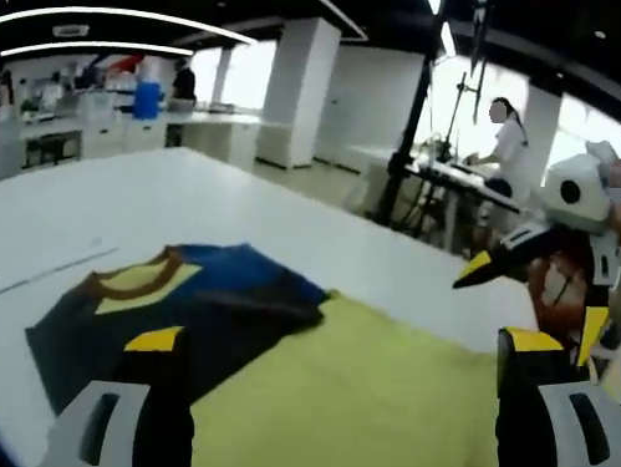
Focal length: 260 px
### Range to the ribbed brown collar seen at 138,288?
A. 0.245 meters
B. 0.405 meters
A

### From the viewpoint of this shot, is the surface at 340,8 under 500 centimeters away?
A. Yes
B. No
A

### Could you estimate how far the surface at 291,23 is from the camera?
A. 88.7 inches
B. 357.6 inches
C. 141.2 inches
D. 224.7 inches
C

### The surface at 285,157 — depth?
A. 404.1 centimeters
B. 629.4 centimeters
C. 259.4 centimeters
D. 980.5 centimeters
A

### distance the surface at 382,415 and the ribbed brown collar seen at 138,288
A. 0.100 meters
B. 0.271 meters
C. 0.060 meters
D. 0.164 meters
B

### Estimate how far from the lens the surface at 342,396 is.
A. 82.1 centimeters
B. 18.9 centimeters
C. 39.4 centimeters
B

